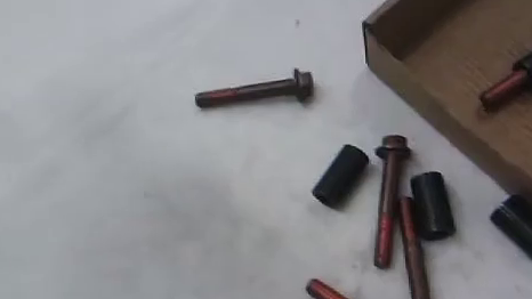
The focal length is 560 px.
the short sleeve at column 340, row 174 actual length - 36 millimeters.
